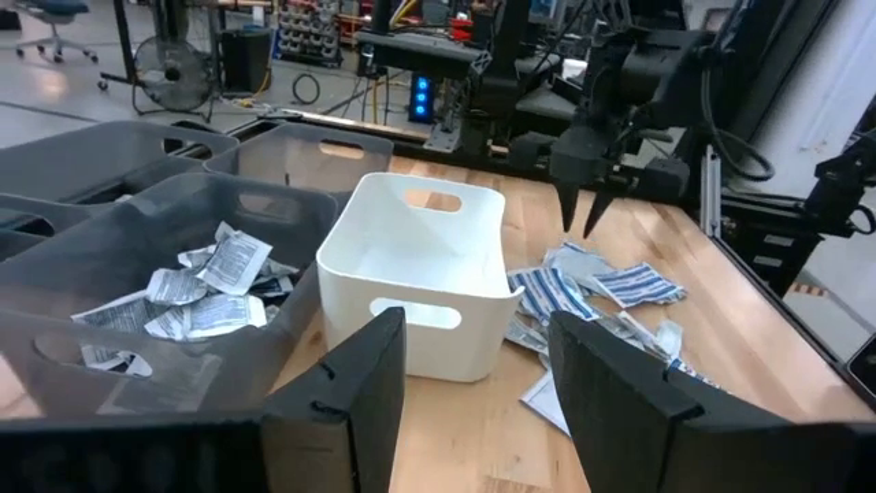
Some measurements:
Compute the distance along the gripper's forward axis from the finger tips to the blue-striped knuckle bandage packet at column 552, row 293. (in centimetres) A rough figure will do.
28 cm
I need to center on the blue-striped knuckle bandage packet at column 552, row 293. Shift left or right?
right
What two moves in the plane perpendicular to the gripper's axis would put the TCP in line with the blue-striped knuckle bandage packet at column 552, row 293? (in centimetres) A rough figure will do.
right by 9 cm, then down by 12 cm
